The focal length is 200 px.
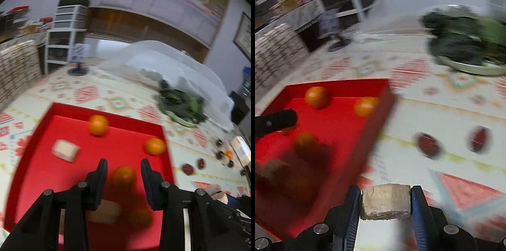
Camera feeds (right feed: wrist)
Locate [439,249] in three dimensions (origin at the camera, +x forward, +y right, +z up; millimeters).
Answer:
(67, 24, -49)

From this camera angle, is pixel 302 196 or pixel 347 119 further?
pixel 347 119

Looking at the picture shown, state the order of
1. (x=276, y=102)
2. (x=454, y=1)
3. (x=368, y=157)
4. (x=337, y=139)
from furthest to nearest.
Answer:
(x=454, y=1) → (x=276, y=102) → (x=337, y=139) → (x=368, y=157)

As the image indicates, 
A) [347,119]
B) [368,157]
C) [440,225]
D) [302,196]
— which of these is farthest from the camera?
[347,119]

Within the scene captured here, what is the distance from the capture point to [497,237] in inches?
5.08

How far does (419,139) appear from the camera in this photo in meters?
0.209

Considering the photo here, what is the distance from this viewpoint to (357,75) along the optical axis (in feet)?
1.250

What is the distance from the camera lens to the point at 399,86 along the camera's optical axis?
0.317 metres

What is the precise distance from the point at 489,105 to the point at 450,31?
6.32 inches

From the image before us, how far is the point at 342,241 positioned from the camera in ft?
0.240

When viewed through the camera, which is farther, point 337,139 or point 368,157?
point 337,139

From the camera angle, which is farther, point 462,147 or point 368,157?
point 368,157

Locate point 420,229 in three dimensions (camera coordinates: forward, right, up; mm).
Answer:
(82, 18, -48)

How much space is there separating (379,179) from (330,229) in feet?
0.425

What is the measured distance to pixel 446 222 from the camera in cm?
8.1

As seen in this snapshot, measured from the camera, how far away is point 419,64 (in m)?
0.350

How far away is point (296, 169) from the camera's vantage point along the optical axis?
0.810ft

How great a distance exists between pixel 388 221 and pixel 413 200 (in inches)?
3.23

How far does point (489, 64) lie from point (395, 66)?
0.559 ft

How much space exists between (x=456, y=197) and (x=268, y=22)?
63.51 inches

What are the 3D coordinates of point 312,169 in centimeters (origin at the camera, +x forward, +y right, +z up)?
(23.9, -8.6, -5.5)

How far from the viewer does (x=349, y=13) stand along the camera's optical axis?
135.5 cm

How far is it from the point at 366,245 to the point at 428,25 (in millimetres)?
362
